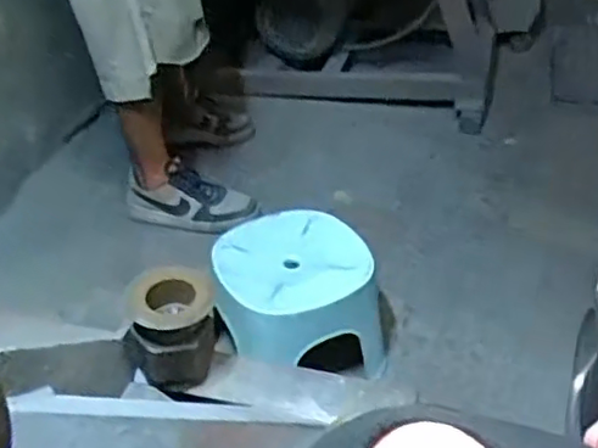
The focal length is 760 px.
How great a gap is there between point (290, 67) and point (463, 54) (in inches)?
15.55

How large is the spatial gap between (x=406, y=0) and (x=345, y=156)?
461mm

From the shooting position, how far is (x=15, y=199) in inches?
56.36

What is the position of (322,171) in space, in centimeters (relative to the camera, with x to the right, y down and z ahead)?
(4.8, -11.1, 158.3)

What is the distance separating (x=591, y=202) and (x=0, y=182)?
109.3 centimetres

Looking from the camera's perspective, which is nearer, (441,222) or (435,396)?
(435,396)

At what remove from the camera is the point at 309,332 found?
106.0 cm

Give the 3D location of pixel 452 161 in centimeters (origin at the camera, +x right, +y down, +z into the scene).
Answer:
(31.5, -12.9, 155.1)

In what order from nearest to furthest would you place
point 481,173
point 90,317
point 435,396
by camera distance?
1. point 435,396
2. point 90,317
3. point 481,173

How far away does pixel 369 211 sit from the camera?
1440 mm

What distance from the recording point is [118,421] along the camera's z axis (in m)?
0.61

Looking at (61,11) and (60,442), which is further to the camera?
(61,11)

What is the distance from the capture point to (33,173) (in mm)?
1446

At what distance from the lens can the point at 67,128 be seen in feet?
4.84

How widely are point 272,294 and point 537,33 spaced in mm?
1204

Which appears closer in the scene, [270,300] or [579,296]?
[270,300]

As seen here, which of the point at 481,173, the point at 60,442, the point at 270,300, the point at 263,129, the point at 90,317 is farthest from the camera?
the point at 263,129

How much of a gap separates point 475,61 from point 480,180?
33.4 cm

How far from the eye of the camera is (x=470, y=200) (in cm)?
144.5

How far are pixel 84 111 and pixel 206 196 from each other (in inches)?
12.59

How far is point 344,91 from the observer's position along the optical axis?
1.69m

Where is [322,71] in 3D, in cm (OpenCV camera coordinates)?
(5.2, -34.0, 168.3)

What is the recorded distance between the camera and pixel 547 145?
5.050 ft
